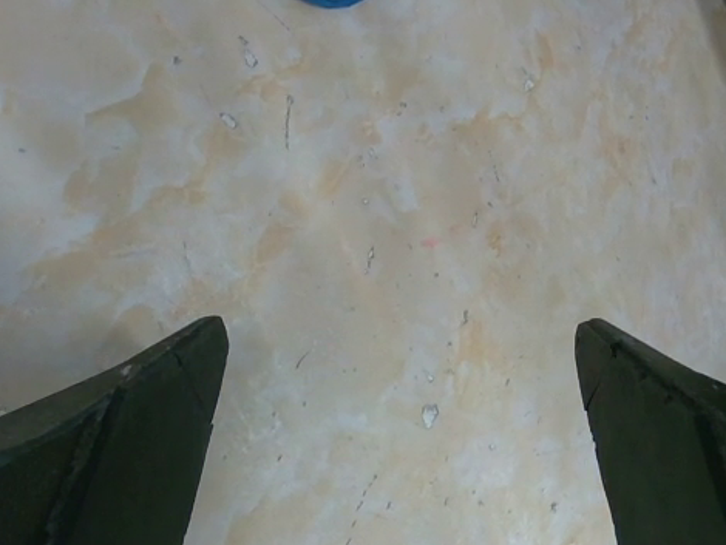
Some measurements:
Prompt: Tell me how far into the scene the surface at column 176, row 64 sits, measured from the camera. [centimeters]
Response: The depth is 18.4 centimeters.

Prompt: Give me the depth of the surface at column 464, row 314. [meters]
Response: Roughly 0.248 meters from the viewpoint.

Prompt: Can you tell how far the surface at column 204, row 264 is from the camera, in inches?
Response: Roughly 7.2 inches from the viewpoint.

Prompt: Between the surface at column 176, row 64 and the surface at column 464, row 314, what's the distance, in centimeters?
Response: That's roughly 14.2 centimeters.

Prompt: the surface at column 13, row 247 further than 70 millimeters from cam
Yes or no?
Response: yes

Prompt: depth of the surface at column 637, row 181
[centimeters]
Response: The camera is 35.0 centimeters from the surface at column 637, row 181.

